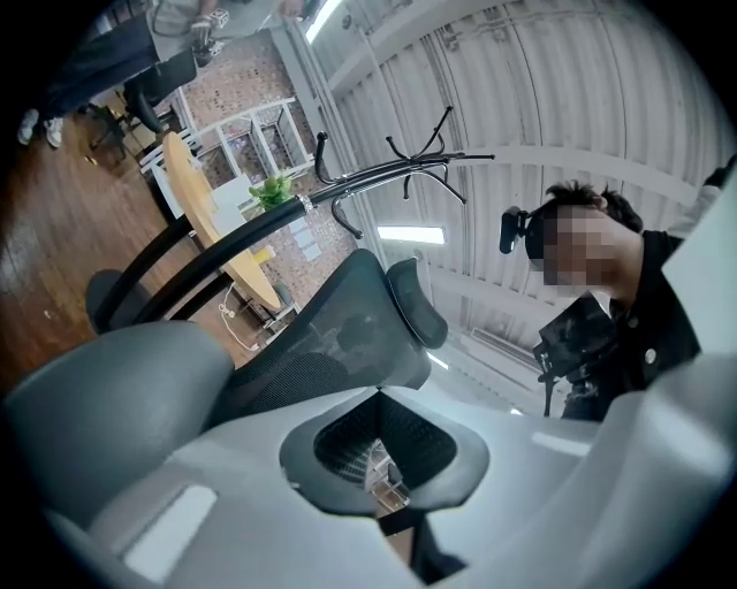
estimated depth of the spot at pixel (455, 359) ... 314.8 cm
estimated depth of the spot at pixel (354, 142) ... 214.2 cm
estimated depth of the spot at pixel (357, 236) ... 37.5 cm
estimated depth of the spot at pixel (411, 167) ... 44.7 cm
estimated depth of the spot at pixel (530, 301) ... 158.3 cm
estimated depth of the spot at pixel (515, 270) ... 160.7 cm
